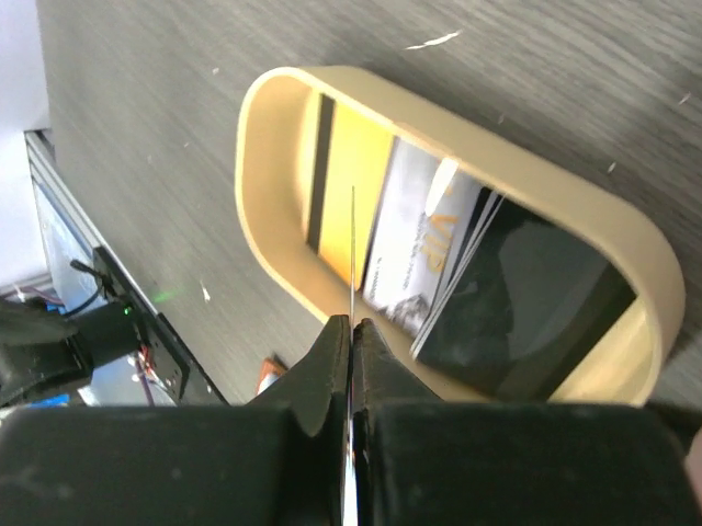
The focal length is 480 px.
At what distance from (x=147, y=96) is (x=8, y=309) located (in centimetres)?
18.8

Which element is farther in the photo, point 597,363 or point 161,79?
point 161,79

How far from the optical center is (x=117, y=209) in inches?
19.19

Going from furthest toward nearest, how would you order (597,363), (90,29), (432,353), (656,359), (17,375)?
(17,375), (90,29), (432,353), (597,363), (656,359)

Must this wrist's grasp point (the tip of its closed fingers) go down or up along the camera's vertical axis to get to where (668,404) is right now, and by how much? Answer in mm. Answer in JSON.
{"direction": "down", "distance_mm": 31}

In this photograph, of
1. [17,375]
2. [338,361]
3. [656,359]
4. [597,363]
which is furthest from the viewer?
[17,375]

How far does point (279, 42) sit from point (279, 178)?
0.229ft

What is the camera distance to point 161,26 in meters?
0.316

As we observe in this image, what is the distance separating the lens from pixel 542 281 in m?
0.159

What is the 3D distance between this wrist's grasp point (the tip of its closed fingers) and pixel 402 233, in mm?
60

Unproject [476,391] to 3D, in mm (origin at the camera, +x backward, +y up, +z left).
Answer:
(-195, -54, -52)

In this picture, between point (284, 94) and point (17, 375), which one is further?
point (17, 375)

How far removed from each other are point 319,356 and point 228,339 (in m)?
0.316

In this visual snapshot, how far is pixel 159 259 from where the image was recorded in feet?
1.487

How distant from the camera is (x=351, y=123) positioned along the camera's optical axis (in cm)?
19.7

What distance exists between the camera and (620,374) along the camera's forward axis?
157 mm

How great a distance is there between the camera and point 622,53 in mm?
141

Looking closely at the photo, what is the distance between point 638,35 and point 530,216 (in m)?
0.060

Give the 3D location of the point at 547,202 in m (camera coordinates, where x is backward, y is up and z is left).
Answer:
(-0.131, 0.017, -0.055)

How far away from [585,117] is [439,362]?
10.8 cm

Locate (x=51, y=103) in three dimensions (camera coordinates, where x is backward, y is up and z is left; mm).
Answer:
(-523, 175, 329)

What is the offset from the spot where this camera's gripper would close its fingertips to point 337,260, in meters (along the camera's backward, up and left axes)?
(-0.086, 0.021, 0.006)

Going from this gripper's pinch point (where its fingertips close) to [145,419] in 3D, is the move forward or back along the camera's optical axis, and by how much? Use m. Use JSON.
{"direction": "back", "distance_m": 0.116}

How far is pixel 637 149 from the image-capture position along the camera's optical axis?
0.480ft

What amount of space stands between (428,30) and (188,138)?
0.214 meters

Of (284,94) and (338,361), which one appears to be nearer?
(338,361)

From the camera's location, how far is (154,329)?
0.505m
